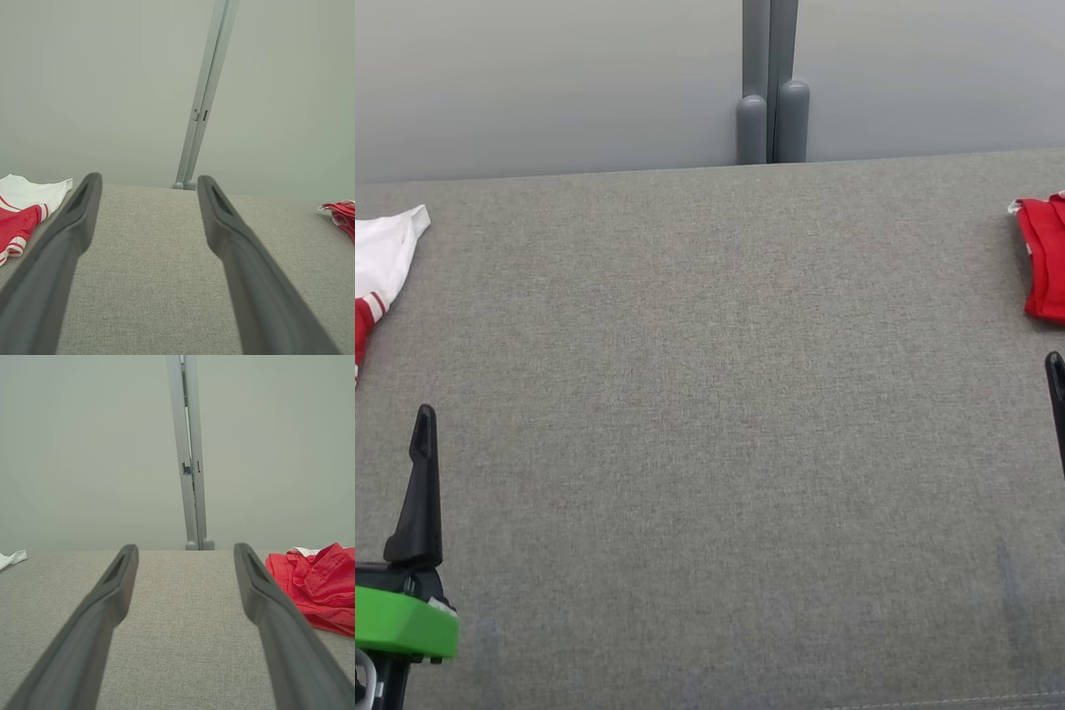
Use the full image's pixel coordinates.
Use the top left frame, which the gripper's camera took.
What's the camera depth reading for the spot at <346, 21> (inches)?
Answer:
30.7
Less than 14 inches between the lens and the spot at <80, 72>? (yes/no)
Answer:
No.
Depth ordering question: the spot at <245, 72> in front of the spot at <349, 181> relative to the camera? (yes/no)
Answer:
Yes.
Estimate the distance between the camera and the spot at <164, 181>. I need it in inches.
Answer:
32.6
How much distance lies between the spot at <245, 72> and the spot at <227, 87>, point to point (inches)?
Answer:
2.8
What's the z-distance of the spot at <227, 87> from the camera (inches)?
Answer:
29.9
Would you say the spot at <125, 70> sits under 57 inches away from the camera? (yes/no)
Answer:
Yes.
